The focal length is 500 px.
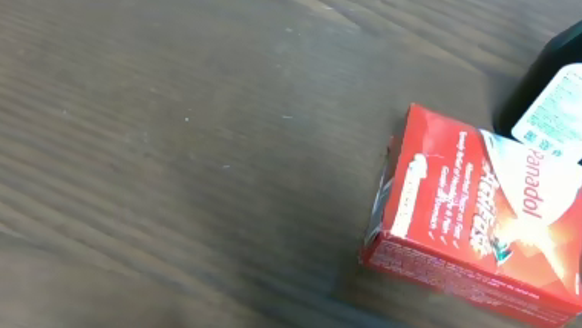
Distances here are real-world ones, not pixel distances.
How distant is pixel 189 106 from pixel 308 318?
0.381ft

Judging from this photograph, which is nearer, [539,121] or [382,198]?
[382,198]

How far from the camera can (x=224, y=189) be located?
0.724ft

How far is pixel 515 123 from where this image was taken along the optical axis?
0.249 meters

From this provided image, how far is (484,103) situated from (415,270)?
0.124m

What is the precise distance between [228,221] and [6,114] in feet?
0.363

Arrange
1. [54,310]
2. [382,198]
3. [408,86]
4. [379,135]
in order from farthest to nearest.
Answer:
[408,86]
[379,135]
[382,198]
[54,310]

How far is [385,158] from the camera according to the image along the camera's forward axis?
0.244 meters

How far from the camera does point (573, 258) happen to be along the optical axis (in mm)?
190

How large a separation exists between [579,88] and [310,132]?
0.122 m

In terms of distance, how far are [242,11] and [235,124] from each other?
82 mm

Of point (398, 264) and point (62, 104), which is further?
point (62, 104)

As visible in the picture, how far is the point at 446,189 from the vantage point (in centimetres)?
19.8

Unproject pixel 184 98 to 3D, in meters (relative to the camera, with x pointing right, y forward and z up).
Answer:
(-0.051, 0.246, 0.031)

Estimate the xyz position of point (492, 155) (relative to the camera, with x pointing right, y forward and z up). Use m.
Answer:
(0.086, 0.211, 0.003)

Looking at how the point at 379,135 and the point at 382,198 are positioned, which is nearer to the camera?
the point at 382,198

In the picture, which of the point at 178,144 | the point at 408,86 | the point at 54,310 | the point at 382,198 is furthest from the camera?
the point at 408,86

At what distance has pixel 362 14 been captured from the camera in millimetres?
304

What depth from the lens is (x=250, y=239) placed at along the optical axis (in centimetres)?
20.9

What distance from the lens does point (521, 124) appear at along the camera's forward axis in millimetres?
245

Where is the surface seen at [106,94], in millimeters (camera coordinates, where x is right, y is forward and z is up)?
(-87, 241, 32)

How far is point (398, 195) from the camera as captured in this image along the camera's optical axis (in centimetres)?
19.5

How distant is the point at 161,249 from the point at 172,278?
1.3 centimetres
